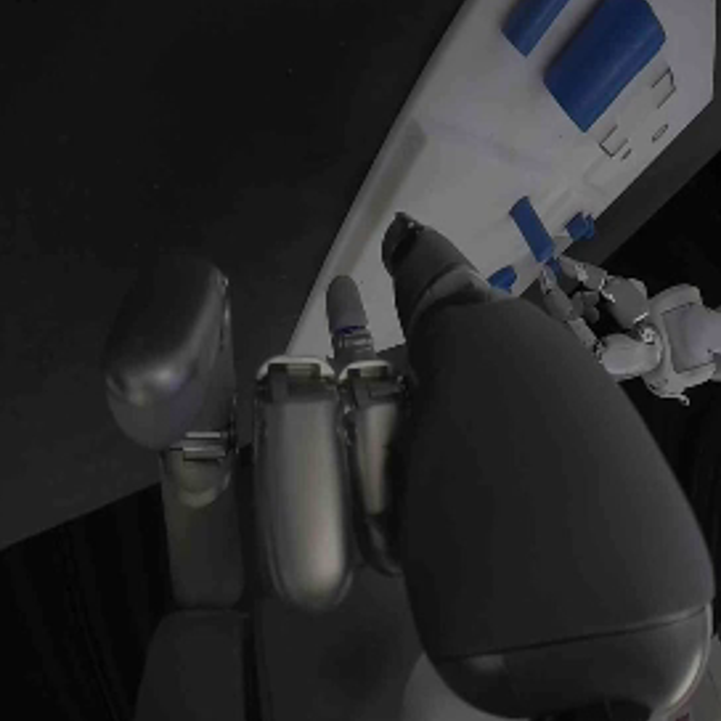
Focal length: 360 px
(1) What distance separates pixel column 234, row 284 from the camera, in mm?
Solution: Somewhere near 179 mm.
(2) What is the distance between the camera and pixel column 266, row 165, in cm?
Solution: The camera is 13.3 cm from pixel column 266, row 165.
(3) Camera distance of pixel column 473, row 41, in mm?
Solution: It's roughly 113 mm from the lens.
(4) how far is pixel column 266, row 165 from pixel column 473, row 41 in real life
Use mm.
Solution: It comes to 91 mm.
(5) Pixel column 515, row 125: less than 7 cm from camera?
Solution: no
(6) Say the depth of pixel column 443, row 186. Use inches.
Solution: Roughly 6.5 in.
